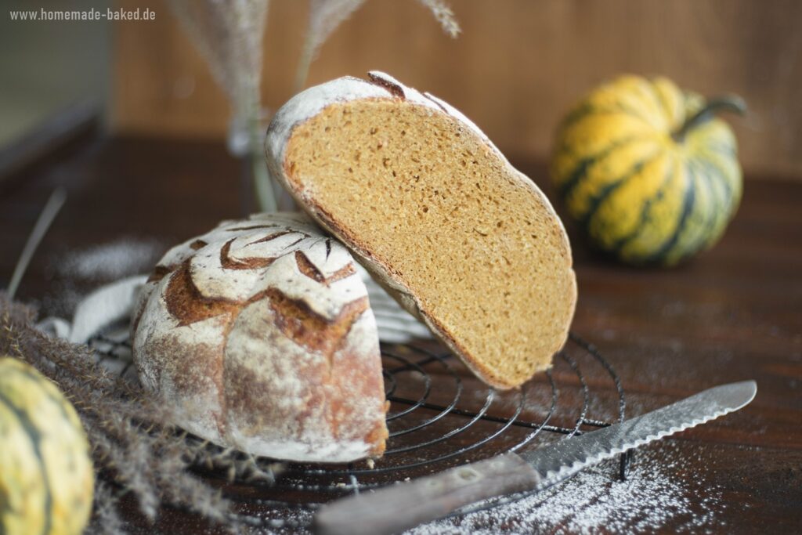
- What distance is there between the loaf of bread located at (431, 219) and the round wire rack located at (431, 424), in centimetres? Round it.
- 11 cm
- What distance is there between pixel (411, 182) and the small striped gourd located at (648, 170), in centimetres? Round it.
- 31 cm
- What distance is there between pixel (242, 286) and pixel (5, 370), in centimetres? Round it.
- 14 cm
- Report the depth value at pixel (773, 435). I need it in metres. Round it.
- 0.70 m
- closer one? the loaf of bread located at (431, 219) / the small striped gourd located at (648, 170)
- the loaf of bread
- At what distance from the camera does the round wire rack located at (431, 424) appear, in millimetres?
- 693 mm
